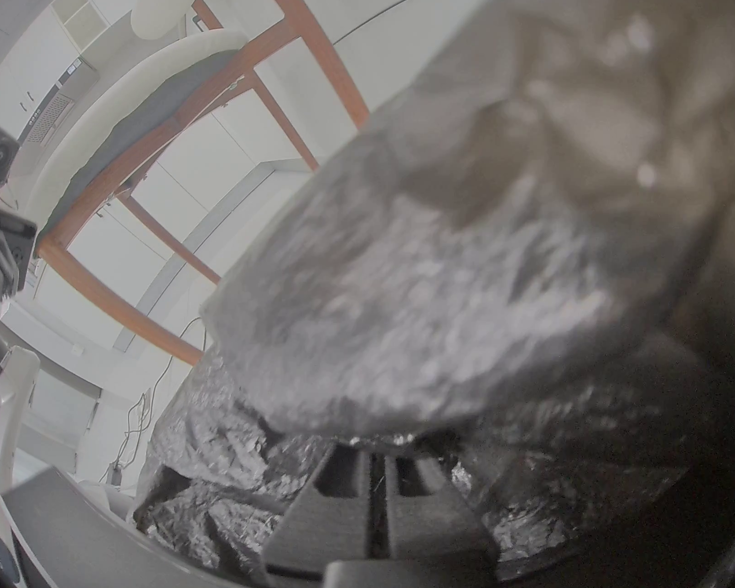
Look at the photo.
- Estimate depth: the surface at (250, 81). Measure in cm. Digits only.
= 35.5
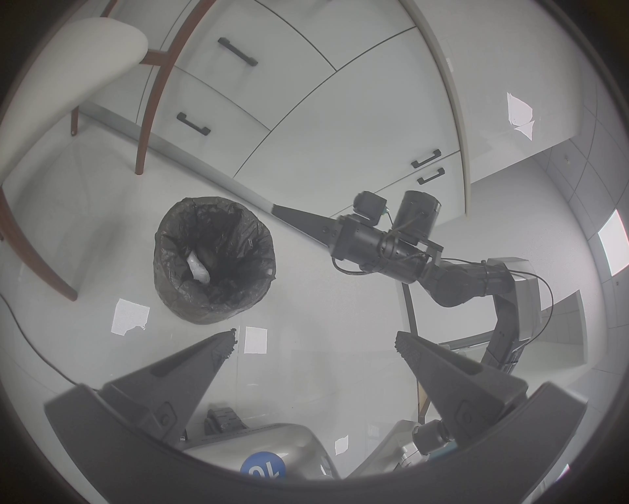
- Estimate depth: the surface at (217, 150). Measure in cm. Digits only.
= 41.4
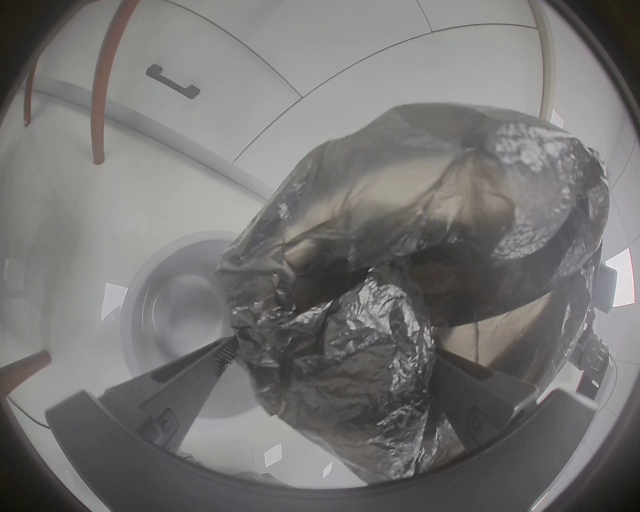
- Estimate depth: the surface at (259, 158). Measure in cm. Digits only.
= 33.6
